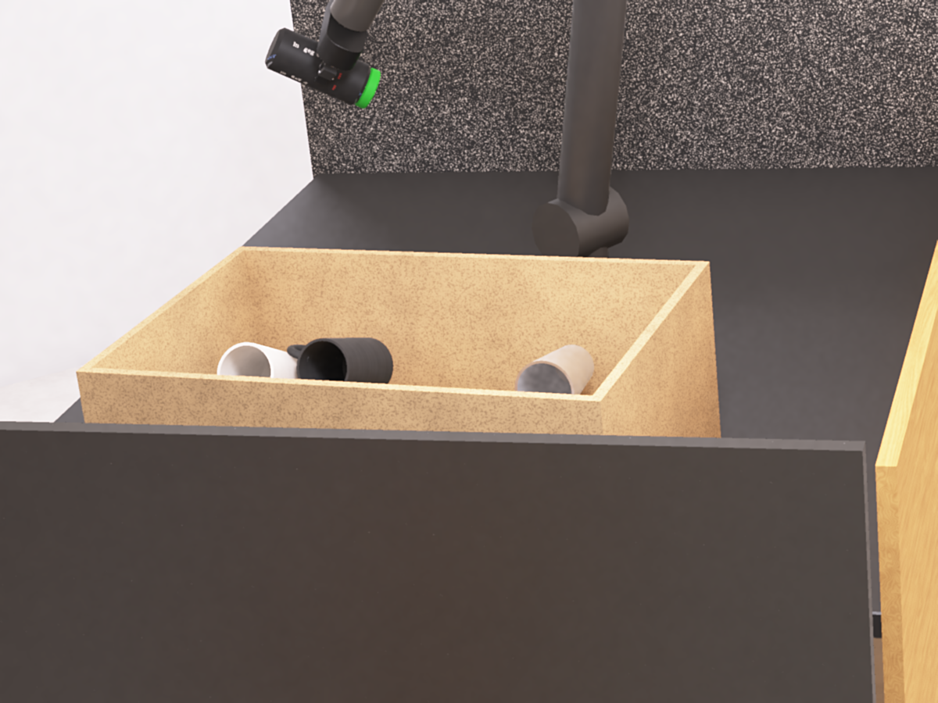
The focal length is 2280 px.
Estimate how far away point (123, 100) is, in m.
5.02
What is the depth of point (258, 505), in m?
2.11
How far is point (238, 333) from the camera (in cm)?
279.4
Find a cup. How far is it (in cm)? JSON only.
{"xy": [557, 372], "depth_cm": 265.5}
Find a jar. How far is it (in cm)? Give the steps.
Position in the image: (305, 69)
Edge pixels: (270, 45), (374, 91)
Apparent size = sqrt((374 - 270)^2 + (91 - 45)^2) = 114 px
Physical size: about 15.6 cm
Distance from the camera = focal length * physical size / apparent size = 2280 * 15.6 / 114 = 312.0 cm
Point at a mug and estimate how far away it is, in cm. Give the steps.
Position in the image: (343, 360)
Edge pixels: (290, 356), (392, 361)
Apparent size = sqrt((392 - 290)^2 + (361 - 356)^2) = 102 px
Physical size: about 12.5 cm
Distance from the camera = focal length * physical size / apparent size = 2280 * 12.5 / 102 = 279.4 cm
